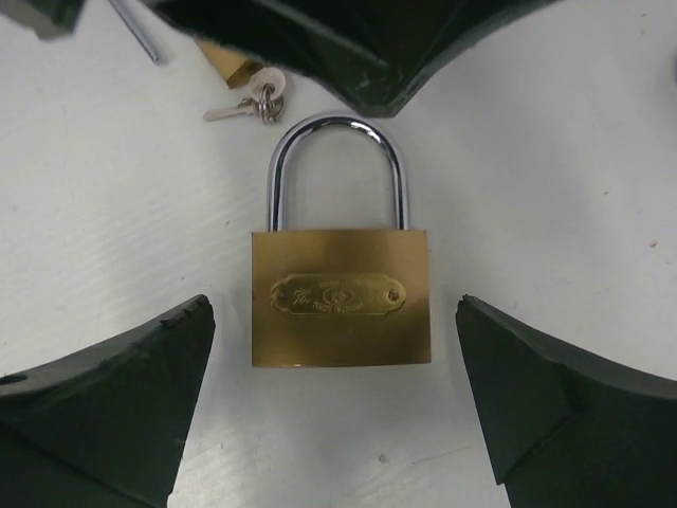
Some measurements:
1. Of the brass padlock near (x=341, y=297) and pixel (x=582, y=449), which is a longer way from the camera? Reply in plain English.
When the brass padlock near (x=341, y=297) and pixel (x=582, y=449) are compared by camera distance, the farther is the brass padlock near (x=341, y=297).
